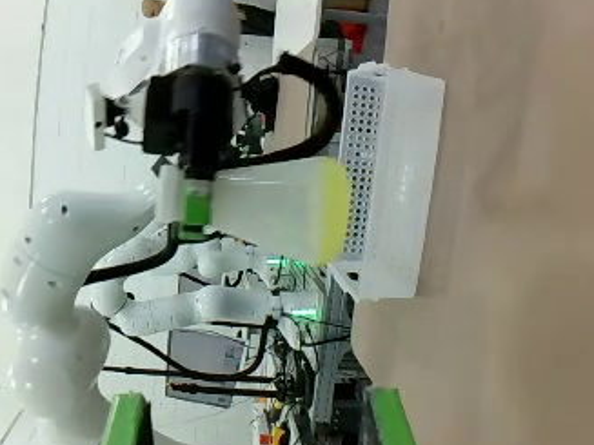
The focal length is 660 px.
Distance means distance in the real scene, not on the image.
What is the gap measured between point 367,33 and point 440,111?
339.9 centimetres

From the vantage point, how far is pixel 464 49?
70.4 cm

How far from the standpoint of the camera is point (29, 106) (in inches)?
161.38

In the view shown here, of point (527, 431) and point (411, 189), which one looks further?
point (411, 189)

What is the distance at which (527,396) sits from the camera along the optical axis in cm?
50.4

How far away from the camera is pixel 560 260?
48.5 cm

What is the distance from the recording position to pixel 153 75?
2.192 feet

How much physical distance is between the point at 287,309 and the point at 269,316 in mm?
66

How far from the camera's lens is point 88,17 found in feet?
13.449

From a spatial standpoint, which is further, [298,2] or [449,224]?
[298,2]

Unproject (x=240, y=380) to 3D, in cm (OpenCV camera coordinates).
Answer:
(-20.0, 57.5, 234.2)

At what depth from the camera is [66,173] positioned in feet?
13.988

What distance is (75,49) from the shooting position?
411.7cm

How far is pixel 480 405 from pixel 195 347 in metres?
2.097

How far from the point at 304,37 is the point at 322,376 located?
3.423 ft

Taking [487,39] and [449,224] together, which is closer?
[487,39]

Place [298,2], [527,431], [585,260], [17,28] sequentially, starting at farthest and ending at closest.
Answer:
[17,28] > [298,2] > [527,431] > [585,260]

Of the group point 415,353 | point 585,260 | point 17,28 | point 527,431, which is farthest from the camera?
point 17,28

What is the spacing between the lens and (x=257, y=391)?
2.326 metres

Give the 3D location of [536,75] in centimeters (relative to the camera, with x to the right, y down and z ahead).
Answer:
(21.0, -12.8, 54.0)

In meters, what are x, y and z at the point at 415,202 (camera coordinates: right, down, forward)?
(0.141, -0.024, 0.778)

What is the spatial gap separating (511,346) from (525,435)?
82mm

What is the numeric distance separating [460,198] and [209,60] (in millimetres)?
297
